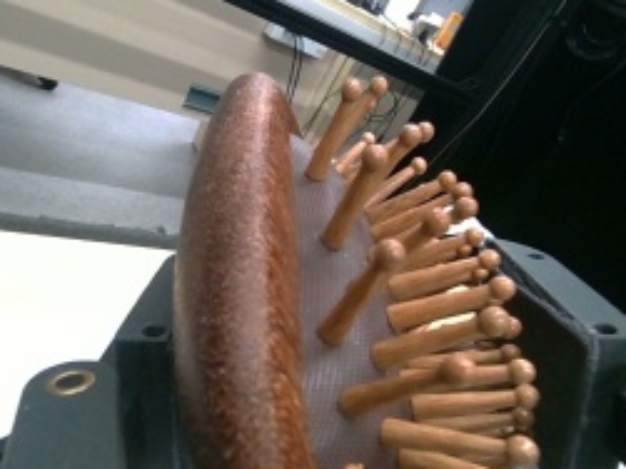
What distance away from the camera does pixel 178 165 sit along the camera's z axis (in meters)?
1.843

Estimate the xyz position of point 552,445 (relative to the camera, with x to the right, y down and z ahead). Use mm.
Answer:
(37, 32, 83)

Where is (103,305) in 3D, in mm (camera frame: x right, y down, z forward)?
(-116, 39, 294)

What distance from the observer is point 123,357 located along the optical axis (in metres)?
0.075

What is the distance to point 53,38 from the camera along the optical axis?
3.758 ft

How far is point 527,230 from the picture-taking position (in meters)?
1.422

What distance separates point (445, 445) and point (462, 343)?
1.7 centimetres

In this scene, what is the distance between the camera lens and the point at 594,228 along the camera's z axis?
129.5 centimetres

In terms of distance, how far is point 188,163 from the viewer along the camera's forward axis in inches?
74.40

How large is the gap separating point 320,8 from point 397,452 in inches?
53.96

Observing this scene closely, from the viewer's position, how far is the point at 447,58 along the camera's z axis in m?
1.273

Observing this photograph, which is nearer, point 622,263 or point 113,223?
point 622,263

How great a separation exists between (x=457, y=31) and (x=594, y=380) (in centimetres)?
129.2

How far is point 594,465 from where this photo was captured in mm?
80

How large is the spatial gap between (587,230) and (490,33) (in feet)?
1.695

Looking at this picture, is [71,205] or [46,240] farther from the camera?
[71,205]

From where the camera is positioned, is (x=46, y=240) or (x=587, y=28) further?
(x=587, y=28)

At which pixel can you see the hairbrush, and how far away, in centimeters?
(248,355), 5.6 centimeters
